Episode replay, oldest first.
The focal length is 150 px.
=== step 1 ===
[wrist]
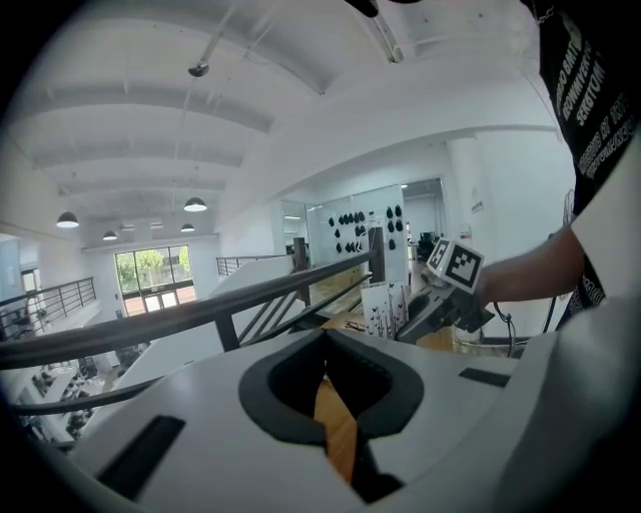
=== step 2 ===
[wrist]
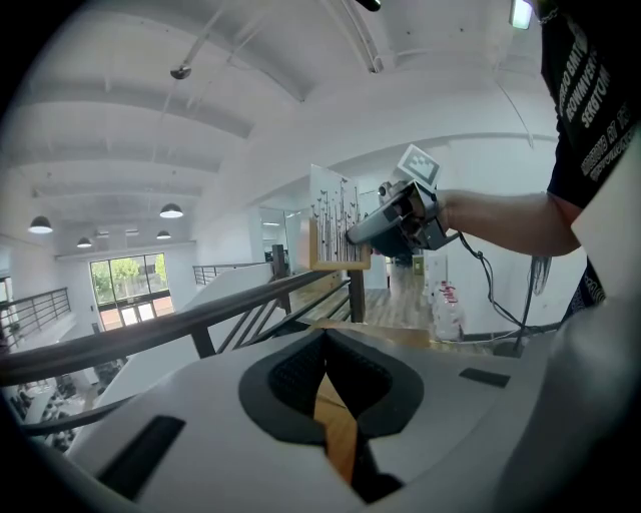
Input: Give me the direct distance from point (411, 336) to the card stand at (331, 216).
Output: 0.68m
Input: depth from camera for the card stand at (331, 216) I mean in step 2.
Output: 0.21m
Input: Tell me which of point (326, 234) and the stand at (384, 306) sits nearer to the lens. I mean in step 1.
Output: the stand at (384, 306)
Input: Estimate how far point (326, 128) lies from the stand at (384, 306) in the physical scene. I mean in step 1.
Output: 2.43m
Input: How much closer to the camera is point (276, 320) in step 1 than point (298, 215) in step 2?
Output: 2.26m
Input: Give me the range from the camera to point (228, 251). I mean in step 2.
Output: 3.61m
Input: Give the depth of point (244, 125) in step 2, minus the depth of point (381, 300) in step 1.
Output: 2.04m
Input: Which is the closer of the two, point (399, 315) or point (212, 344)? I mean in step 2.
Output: point (212, 344)
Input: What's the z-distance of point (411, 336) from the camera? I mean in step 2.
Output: 0.57m
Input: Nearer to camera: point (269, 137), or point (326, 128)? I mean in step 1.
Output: point (326, 128)
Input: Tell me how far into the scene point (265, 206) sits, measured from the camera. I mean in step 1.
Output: 3.30m
